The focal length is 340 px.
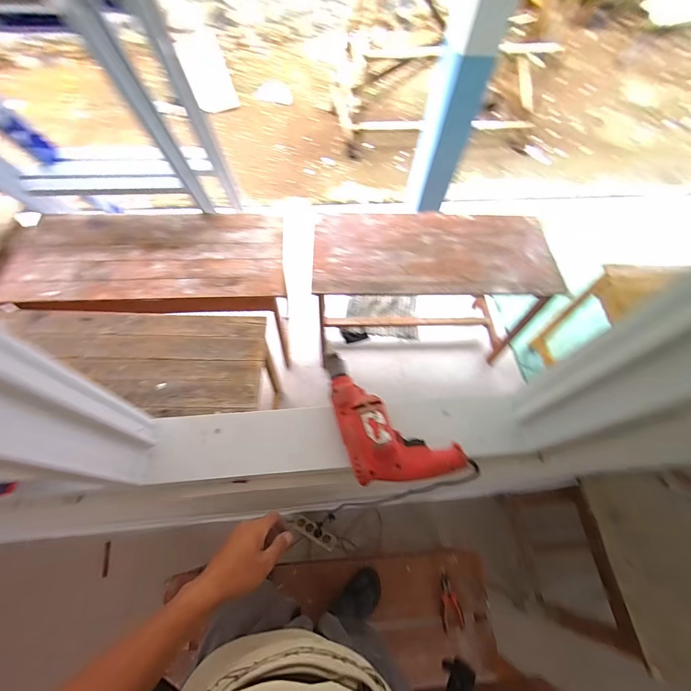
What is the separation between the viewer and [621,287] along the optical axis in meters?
1.322

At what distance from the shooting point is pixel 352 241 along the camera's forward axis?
145.5 centimetres

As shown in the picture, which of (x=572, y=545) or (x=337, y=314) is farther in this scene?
(x=337, y=314)

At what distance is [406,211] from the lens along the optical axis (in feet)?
6.183

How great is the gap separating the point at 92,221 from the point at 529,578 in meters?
2.368

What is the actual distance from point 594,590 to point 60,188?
246.8 centimetres

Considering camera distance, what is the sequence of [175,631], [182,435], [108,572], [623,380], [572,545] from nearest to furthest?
[175,631] → [623,380] → [182,435] → [572,545] → [108,572]

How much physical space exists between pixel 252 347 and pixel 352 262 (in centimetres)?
54.9

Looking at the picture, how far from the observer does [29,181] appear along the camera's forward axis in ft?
4.221

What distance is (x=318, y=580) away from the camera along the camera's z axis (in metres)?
1.167

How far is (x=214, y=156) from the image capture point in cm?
133.7

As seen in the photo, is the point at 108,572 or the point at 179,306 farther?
the point at 108,572

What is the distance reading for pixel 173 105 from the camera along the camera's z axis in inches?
40.50

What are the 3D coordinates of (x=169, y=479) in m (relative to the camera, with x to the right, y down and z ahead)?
(-0.265, 0.202, 0.516)

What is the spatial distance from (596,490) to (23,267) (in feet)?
6.938

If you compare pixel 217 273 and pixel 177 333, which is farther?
pixel 217 273

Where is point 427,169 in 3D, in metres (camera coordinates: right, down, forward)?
(0.393, -0.844, 1.649)

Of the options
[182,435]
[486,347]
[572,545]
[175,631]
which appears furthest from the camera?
[486,347]

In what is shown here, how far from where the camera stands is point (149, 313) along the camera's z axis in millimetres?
1237

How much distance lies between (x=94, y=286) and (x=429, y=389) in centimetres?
158.6

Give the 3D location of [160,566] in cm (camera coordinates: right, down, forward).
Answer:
(-80.4, 96.1, 149.0)

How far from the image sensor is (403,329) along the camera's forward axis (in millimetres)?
2031

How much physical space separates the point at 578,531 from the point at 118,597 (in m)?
1.818
